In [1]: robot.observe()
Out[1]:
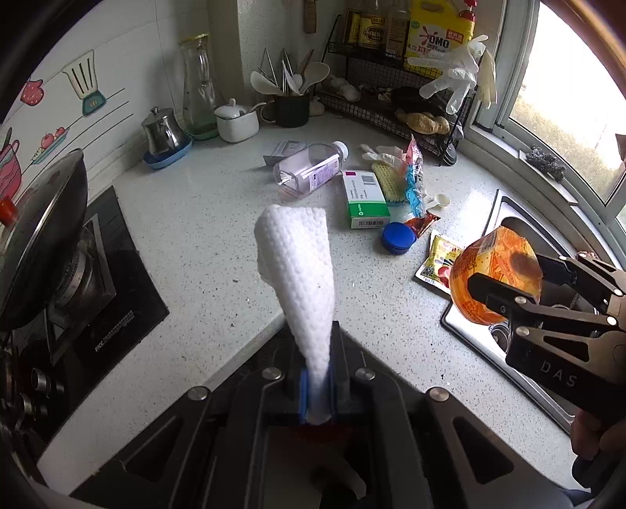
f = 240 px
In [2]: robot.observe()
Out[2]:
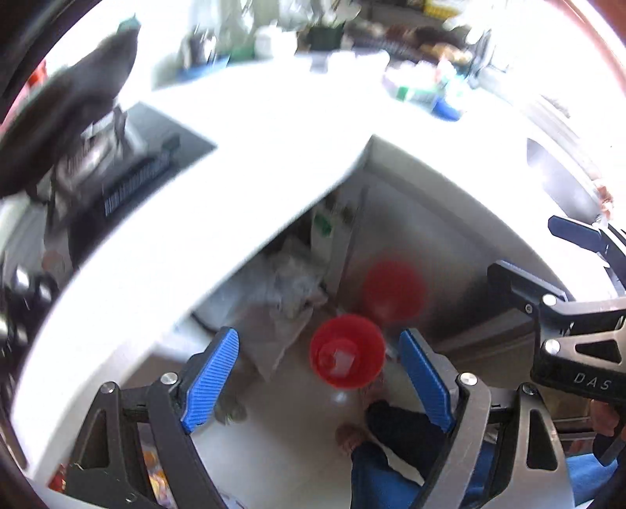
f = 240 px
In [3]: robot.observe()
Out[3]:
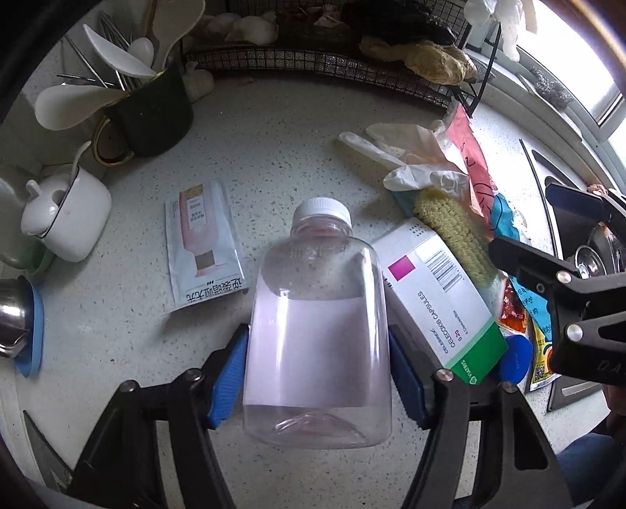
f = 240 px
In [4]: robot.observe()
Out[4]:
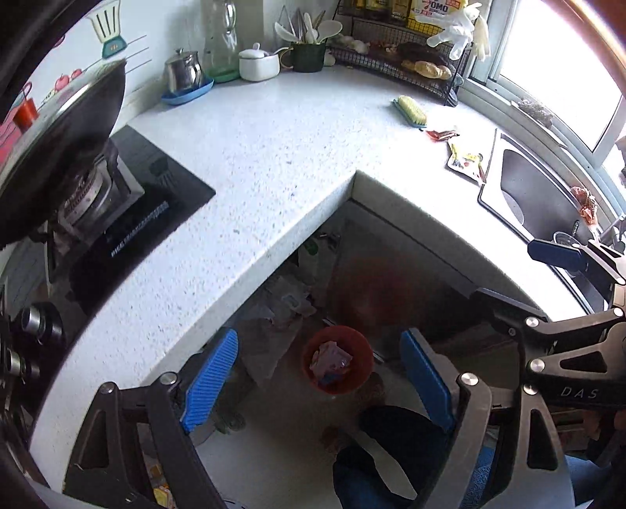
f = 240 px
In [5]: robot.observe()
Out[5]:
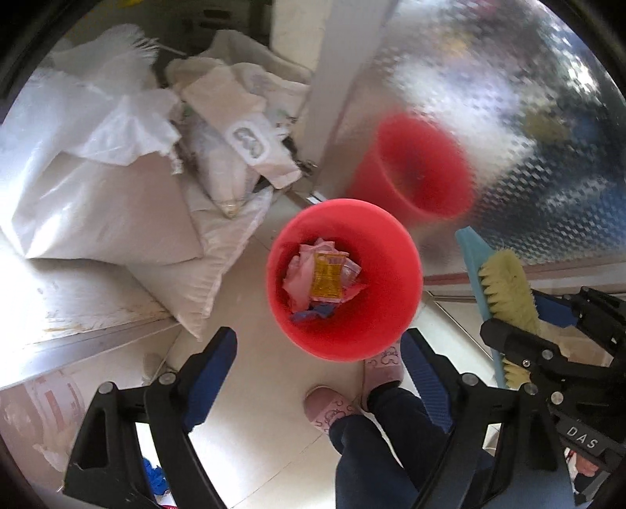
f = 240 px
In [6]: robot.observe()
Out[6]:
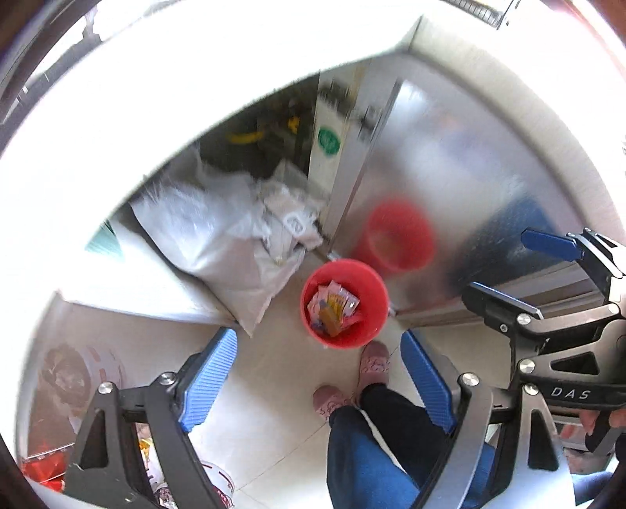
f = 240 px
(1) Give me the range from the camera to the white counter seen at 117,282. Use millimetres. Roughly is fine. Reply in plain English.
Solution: In this image, the depth of the white counter seen at 117,282 is roughly 164mm.
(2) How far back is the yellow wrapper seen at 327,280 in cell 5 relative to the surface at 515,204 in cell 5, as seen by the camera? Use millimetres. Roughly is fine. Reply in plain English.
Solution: The extra depth of the yellow wrapper seen at 327,280 in cell 5 over the surface at 515,204 in cell 5 is 296mm.
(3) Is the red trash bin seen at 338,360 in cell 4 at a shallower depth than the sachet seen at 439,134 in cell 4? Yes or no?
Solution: no
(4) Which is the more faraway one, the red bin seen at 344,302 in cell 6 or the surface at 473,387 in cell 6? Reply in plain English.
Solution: In terms of distance to the camera, between the red bin seen at 344,302 in cell 6 and the surface at 473,387 in cell 6 the larger belongs to the red bin seen at 344,302 in cell 6.
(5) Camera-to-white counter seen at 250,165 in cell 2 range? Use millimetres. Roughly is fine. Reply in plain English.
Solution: The range from the camera to the white counter seen at 250,165 in cell 2 is 194mm.
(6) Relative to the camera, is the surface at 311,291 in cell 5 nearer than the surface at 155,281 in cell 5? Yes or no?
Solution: no
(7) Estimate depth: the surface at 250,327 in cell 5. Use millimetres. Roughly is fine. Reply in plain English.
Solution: Measured from the camera, the surface at 250,327 in cell 5 is 520mm away.
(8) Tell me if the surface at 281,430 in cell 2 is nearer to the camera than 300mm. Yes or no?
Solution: no
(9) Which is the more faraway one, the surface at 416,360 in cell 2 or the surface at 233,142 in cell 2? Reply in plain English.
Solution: Of the surface at 416,360 in cell 2 and the surface at 233,142 in cell 2, the camera is farther from the surface at 233,142 in cell 2.
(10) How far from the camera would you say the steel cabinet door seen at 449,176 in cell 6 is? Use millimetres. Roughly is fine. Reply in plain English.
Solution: The steel cabinet door seen at 449,176 in cell 6 sits 246mm from the camera.
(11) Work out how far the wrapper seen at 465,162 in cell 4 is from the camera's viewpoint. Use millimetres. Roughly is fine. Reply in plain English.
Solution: The wrapper seen at 465,162 in cell 4 appears at a camera distance of 299mm.
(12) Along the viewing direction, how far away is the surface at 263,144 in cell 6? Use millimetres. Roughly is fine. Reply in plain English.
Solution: The photo places the surface at 263,144 in cell 6 at a depth of 446mm.
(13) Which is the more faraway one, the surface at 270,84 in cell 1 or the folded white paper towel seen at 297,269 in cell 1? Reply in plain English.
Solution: Looking at the surface at 270,84 in cell 1 and the folded white paper towel seen at 297,269 in cell 1, the one further back is the surface at 270,84 in cell 1.
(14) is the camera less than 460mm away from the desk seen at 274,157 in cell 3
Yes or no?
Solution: yes
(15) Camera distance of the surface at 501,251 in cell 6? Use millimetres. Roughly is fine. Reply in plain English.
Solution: The photo places the surface at 501,251 in cell 6 at a depth of 260mm.
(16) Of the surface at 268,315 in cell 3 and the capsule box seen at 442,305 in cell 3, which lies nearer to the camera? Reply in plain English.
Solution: Comparing the surface at 268,315 in cell 3 with the capsule box seen at 442,305 in cell 3, the nearer to the camera is the surface at 268,315 in cell 3.
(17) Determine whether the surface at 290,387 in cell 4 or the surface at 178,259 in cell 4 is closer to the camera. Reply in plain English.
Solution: When the surface at 290,387 in cell 4 and the surface at 178,259 in cell 4 are compared by distance to the camera, the closer is the surface at 178,259 in cell 4.
